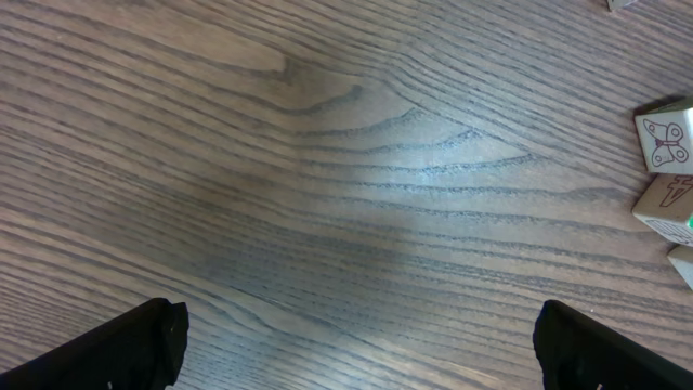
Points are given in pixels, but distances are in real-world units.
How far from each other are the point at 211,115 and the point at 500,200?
0.155 meters

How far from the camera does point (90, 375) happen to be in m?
0.064

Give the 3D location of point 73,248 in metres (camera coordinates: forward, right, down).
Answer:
(0.182, -0.144, 0.028)

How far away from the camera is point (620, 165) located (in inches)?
7.18

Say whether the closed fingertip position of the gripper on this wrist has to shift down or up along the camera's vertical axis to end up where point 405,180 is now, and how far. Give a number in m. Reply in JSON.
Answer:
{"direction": "up", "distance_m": 0.042}

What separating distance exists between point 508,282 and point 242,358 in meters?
0.150

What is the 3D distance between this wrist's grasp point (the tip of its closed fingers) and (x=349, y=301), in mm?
95

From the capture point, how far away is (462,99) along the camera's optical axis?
0.178m

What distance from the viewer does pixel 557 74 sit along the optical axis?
0.581 ft

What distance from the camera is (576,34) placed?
0.575ft

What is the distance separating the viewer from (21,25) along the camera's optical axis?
0.560ft

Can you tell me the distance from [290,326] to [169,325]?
10.6cm

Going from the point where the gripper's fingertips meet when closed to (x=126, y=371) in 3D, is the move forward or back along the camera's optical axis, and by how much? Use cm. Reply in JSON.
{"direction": "back", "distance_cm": 2.1}

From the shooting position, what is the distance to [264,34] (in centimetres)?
17.3

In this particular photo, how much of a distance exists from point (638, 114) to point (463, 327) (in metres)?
0.144

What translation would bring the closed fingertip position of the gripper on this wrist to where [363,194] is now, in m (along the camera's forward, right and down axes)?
(0.087, 0.009, -0.034)

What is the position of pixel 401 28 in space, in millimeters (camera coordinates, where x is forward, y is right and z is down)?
(174, 27, -83)

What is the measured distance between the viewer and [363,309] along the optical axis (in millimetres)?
188

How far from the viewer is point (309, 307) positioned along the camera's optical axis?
0.188 meters

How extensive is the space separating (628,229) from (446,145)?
4.27 inches

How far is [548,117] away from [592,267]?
0.276 feet

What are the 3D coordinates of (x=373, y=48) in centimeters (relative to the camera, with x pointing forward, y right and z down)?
(17.5, 1.3, -7.4)
